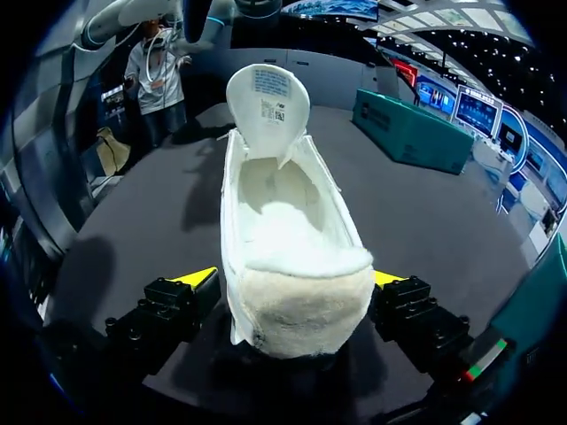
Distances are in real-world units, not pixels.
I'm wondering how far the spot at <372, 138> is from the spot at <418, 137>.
18.1 centimeters

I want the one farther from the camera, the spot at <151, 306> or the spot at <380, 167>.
the spot at <380, 167>

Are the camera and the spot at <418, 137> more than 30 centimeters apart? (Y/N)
Y

